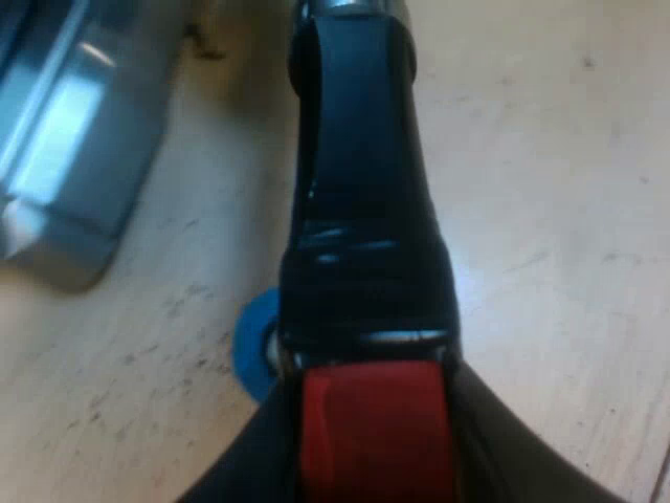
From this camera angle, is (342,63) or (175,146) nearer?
(342,63)

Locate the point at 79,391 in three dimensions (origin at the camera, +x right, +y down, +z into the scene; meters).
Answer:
(-0.099, 0.047, 0.241)

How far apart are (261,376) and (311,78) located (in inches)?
5.28

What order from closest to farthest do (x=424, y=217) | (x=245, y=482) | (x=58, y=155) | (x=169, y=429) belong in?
(x=245, y=482) → (x=424, y=217) → (x=58, y=155) → (x=169, y=429)

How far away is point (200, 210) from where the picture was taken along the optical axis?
0.832ft

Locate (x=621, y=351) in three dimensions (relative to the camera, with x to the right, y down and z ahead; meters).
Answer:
(0.110, 0.033, 0.254)

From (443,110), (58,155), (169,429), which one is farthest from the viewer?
(443,110)

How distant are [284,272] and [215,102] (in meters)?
0.182

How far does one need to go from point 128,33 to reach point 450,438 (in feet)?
0.578

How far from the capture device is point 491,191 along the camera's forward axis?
261 mm

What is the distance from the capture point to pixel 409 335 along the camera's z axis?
9.2 cm

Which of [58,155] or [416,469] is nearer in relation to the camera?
[416,469]

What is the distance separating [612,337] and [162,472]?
0.596 ft

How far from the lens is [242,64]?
264 millimetres

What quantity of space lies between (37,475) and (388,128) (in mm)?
199

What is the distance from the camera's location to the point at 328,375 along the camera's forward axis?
3.54 inches

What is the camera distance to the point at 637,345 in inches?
10.04

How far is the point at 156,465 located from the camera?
238 millimetres

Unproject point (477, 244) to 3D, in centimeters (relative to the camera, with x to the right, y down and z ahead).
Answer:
(5.5, -0.9, 25.8)

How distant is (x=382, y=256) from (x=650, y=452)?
202 mm

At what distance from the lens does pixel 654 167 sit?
10.50 inches

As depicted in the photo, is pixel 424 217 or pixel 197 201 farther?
pixel 197 201

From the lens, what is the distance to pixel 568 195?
26.3cm
